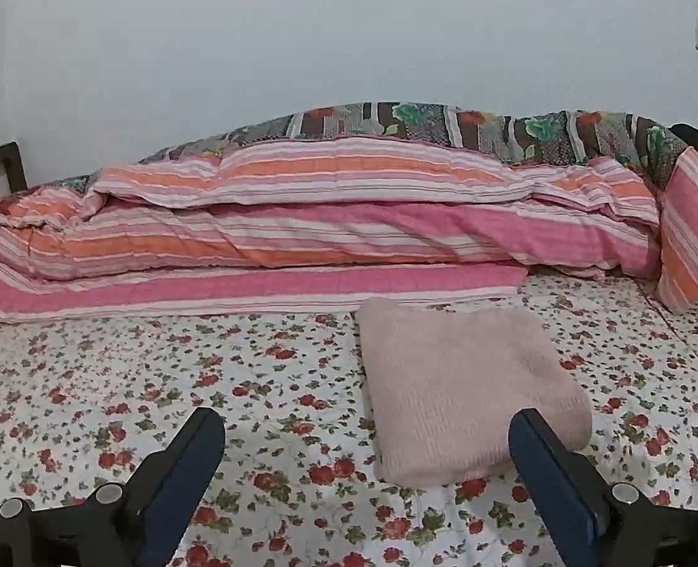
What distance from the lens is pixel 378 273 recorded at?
0.640 metres

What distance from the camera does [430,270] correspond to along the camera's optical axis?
2.105 feet

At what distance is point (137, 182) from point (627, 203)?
0.908m

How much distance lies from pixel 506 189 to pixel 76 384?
0.724m

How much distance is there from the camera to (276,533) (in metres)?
0.265

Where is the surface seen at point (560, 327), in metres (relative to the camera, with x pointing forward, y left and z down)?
(0.514, -0.313, 0.062)

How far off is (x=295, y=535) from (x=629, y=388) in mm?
405

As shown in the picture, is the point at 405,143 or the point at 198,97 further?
the point at 198,97

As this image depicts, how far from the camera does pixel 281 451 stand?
33.8 centimetres

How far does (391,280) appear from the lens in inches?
24.59

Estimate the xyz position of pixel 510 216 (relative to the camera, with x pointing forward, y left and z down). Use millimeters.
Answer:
(606, -268, -114)

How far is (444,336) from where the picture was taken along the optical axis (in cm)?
46.1

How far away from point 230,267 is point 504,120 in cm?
62.9

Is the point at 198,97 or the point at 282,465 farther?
the point at 198,97

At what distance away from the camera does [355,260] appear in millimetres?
648

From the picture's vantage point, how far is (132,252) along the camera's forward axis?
0.623m

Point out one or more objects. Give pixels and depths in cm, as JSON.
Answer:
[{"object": "pale pink knitted garment", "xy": [462, 386], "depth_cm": 37.7}, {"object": "flowered bed sheet", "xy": [246, 374], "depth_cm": 44.8}]

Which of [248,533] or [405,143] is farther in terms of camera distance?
[405,143]
